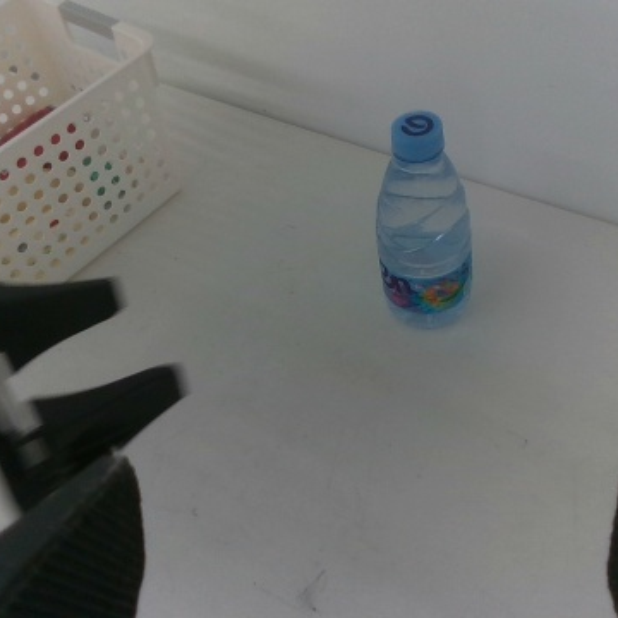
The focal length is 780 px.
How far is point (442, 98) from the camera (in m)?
0.62
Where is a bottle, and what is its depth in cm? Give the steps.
Location: (424, 232)
Opposite edges: (376, 222), (468, 217)
Apparent size = sqrt((468 - 376)^2 + (222 - 217)^2) = 92 px
Actual size ≈ 6.0 cm
Distance = focal length * actual size / apparent size = 780 * 6.0 / 92 = 50.9 cm
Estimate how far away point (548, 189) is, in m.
0.63
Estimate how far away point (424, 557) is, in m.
0.47
